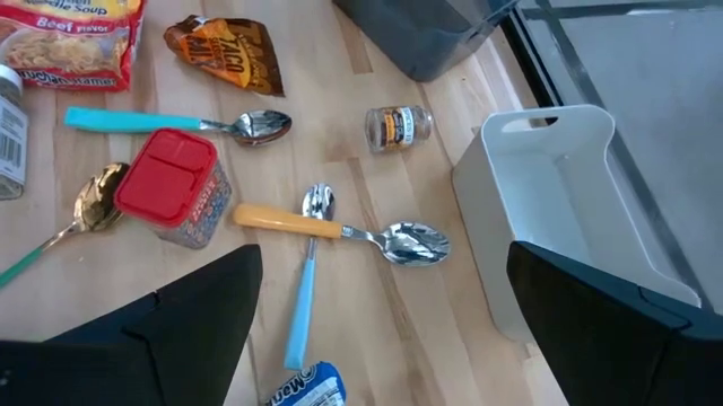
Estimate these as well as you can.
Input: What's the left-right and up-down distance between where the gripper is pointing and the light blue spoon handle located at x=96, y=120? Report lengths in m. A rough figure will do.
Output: 0.24 metres left and 0.01 metres up, roughly.
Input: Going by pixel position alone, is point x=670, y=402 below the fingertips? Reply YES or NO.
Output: YES.
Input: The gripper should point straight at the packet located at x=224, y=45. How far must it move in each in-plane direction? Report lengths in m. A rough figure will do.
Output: I'd say 0.14 metres left and 0.07 metres up.
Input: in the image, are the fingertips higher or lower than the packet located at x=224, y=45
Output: The fingertips are lower in the image.
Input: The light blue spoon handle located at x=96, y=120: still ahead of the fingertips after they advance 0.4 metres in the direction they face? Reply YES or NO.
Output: NO
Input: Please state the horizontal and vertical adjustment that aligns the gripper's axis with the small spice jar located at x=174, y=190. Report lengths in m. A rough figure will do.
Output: Shift 0.13 metres left and 0.02 metres down.
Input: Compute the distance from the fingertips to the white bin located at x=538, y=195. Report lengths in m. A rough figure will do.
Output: Close to 0.32 metres.
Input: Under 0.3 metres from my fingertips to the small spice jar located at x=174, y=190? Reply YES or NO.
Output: YES
